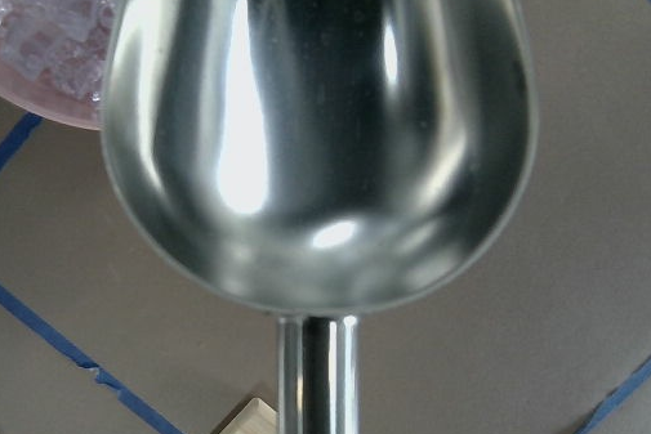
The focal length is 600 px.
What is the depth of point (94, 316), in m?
0.375
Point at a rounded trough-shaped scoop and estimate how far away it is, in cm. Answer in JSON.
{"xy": [317, 148], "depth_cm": 12.4}
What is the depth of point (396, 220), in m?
0.127
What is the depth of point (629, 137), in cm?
36.2
